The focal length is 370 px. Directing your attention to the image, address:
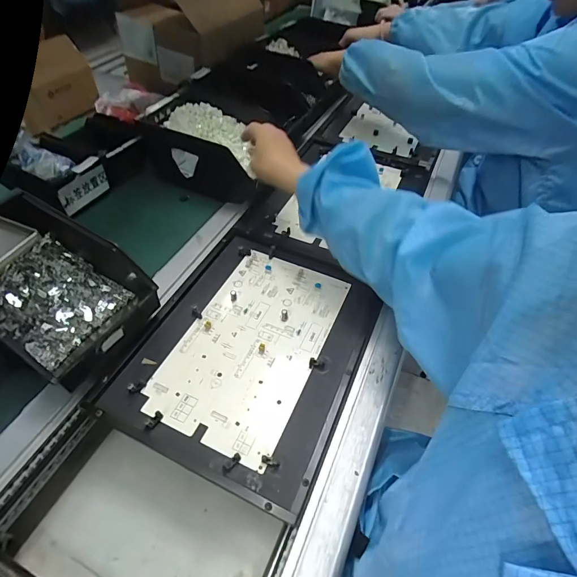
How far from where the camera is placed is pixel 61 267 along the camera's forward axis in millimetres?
487

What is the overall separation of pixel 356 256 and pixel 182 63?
61.0 centimetres

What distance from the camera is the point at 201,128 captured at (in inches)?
25.56

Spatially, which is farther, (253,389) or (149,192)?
(149,192)

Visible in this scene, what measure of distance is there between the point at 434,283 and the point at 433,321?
36mm

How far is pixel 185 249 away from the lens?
0.57m

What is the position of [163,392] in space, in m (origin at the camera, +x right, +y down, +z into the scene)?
(-0.148, 0.123, 0.435)

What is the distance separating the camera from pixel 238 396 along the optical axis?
43.5 cm

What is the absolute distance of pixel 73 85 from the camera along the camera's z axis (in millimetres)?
1541

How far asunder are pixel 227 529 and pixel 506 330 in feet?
1.31

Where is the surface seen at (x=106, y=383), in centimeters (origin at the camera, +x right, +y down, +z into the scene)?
(-21.3, 11.1, 42.7)

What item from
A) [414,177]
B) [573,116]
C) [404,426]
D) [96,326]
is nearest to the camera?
[96,326]

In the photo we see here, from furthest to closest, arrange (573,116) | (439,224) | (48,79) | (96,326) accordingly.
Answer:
(48,79), (573,116), (96,326), (439,224)

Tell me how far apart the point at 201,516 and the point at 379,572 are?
27.1 centimetres

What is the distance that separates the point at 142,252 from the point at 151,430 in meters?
0.32

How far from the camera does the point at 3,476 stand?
0.37 metres

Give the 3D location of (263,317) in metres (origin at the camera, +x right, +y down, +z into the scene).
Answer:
(-0.034, 0.040, 0.509)

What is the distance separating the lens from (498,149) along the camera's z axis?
664mm

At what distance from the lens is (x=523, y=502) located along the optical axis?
17.5 cm

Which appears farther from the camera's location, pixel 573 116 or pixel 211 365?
pixel 573 116

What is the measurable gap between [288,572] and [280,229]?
1.529 feet

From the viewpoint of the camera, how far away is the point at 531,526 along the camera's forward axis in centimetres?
17.4

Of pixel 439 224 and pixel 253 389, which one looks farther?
pixel 253 389
